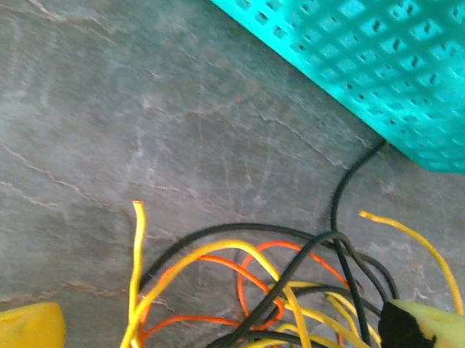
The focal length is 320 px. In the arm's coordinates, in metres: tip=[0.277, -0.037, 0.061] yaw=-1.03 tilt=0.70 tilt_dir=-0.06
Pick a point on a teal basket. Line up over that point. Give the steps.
Teal basket: pixel (401, 61)
Spot straight below the gripper: (169, 289)
Offset right in the image ≈ 0.073 m
Offset up in the image ≈ 0.089 m
Image right, in the arm's axes = (cos(yaw), sin(yaw)) = (cos(-1.03), sin(-1.03)) = (0.515, -0.857)
Image up, in the arm's axes = (-sin(yaw), cos(yaw)) = (0.857, 0.515)
Move = offset right × image right + offset up × image up = 0.073 × (0.515, -0.857) + 0.089 × (0.857, 0.515) = (0.114, -0.017) m
Goal = tip + move = (0.277, -0.037) + (0.114, -0.017) = (0.391, -0.054) m
Distance to move = √(0.114² + (-0.017)²) = 0.115 m
Lined up before the move (within 0.02 m)? 0.115 ≥ 0.02, so no
